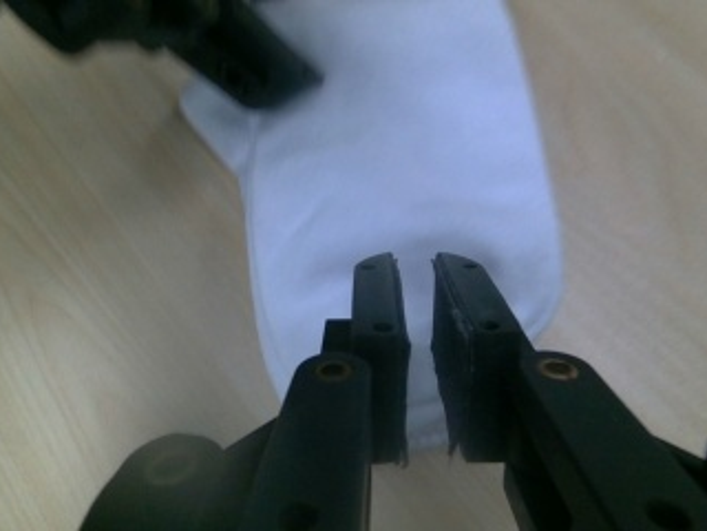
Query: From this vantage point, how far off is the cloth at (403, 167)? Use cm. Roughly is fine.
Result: 15 cm
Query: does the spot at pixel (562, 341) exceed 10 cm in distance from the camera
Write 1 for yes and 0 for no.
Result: 1
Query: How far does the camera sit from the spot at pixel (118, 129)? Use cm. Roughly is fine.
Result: 17 cm
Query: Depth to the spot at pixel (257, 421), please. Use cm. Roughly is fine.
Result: 15 cm
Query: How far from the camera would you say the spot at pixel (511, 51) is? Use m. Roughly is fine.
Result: 0.15 m
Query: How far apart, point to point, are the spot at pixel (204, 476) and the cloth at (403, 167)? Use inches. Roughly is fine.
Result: 5 in
